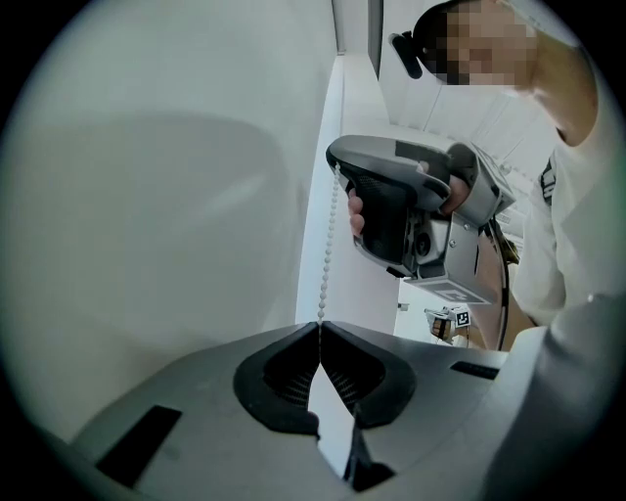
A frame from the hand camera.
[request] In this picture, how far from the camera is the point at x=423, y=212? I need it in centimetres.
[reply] 10.6
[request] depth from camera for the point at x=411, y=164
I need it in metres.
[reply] 0.082
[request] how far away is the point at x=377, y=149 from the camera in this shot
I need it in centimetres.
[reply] 9.2
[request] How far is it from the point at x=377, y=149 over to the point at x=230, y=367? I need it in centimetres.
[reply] 15.9
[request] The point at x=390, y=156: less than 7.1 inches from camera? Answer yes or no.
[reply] yes
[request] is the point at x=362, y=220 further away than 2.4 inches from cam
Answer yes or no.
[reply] yes
